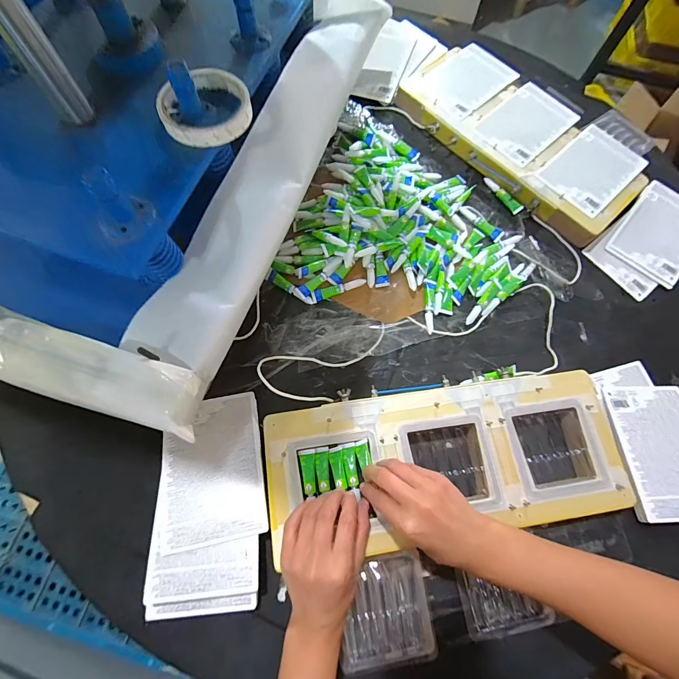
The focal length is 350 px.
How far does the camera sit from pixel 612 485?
0.418 metres

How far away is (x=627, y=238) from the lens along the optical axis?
22.44 inches

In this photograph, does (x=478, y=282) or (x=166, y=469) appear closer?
(x=166, y=469)

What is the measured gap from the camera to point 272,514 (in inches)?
15.41

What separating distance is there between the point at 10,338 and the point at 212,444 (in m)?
0.228

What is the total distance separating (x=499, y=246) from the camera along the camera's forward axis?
1.808ft

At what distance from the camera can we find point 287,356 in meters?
0.488

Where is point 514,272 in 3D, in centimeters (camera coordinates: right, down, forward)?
(27.3, -10.5, 54.4)

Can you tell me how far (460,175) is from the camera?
61.0 centimetres

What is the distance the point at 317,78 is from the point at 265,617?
0.651 m

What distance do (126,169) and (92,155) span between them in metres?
0.045

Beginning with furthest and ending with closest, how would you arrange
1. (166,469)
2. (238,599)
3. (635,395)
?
1. (635,395)
2. (166,469)
3. (238,599)

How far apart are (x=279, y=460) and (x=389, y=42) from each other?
77.9 centimetres

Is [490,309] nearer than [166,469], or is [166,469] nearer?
[166,469]

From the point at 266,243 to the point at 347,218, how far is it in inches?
6.23

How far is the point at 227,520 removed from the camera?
0.390 metres

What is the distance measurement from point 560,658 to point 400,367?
0.367 metres

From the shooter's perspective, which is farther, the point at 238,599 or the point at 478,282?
the point at 478,282

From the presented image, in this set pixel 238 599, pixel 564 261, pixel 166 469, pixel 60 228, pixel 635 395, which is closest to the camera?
pixel 60 228

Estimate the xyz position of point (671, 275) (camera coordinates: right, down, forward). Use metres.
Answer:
(0.527, -0.101, 0.553)

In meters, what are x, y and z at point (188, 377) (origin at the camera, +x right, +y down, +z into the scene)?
(-0.149, 0.037, 0.344)

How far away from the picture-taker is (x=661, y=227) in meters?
0.578

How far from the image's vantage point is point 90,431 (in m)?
0.445
